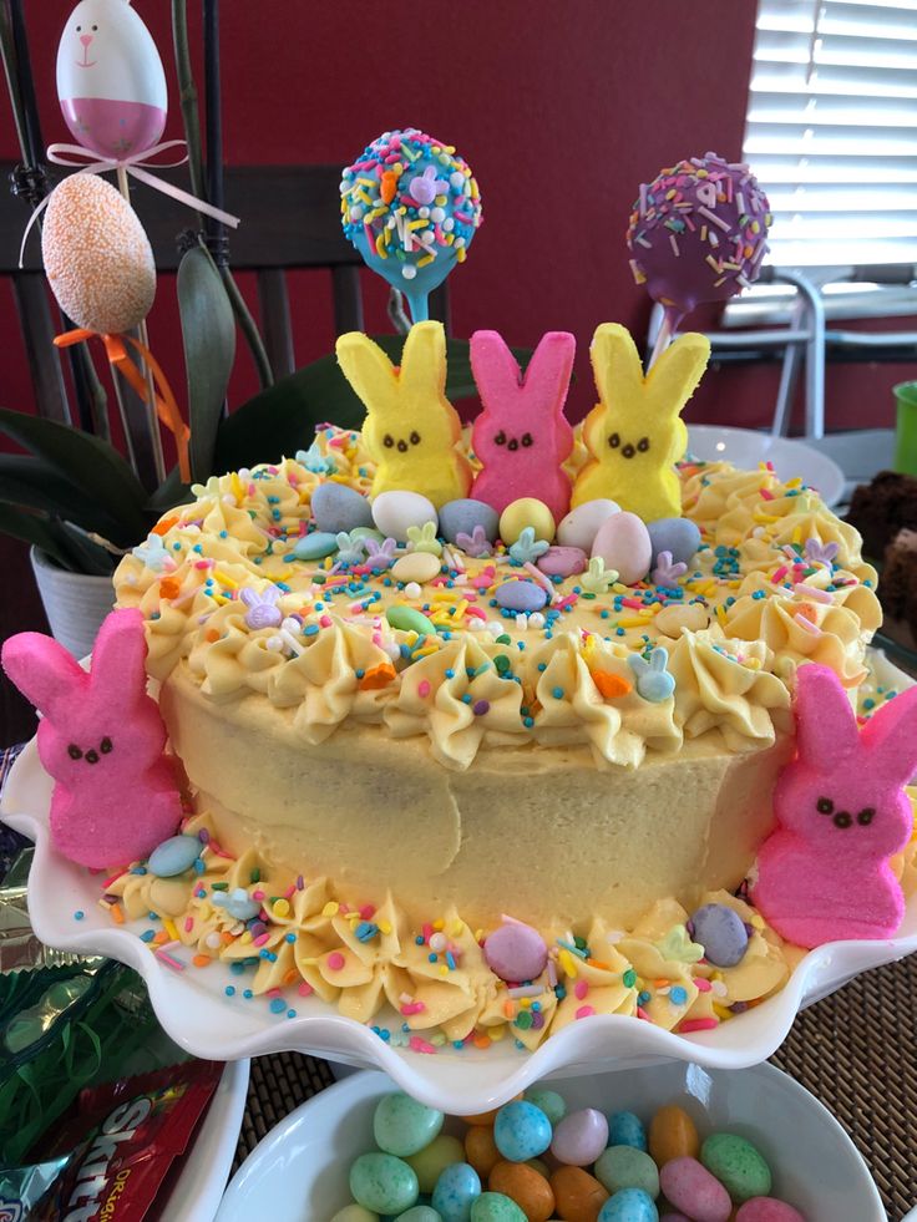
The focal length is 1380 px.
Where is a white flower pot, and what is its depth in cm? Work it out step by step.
Position in the image: (72, 603)
Edge pixels: (35, 547), (94, 642)
Span in pixels = √((94 − 35)² + (642 − 547)²) = 112 px
True span ≈ 4.6 cm
Distance from the camera = focal length × true span ÷ span in pixels = 1380 × 4.6 ÷ 112 = 56.7 cm
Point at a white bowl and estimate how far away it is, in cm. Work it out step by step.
Position in the image: (710, 1096)
Edge pixels: (242, 1166), (840, 1131)
Span in pixels = √((840 − 242)² + (1166 − 1131)²) = 599 px
True span ≈ 17.6 cm
Distance from the camera = focal length × true span ÷ span in pixels = 1380 × 17.6 ÷ 599 = 40.5 cm
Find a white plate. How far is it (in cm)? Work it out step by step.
Position in the image: (769, 452)
Edge pixels: (688, 431), (842, 478)
Span in pixels = √((842 − 688)² + (478 − 431)²) = 161 px
True span ≈ 8.4 cm
Distance from the camera = focal length × true span ÷ span in pixels = 1380 × 8.4 ÷ 161 = 72.0 cm
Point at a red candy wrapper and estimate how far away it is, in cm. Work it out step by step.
Position in the image: (126, 1144)
Edge pixels: (49, 1221), (206, 1061)
Span in pixels = √((206 − 49)² + (1221 − 1061)²) = 224 px
True span ≈ 6.3 cm
Distance from the camera = focal length × true span ÷ span in pixels = 1380 × 6.3 ÷ 224 = 38.8 cm
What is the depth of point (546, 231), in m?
0.999
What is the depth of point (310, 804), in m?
0.412
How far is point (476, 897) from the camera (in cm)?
40.8
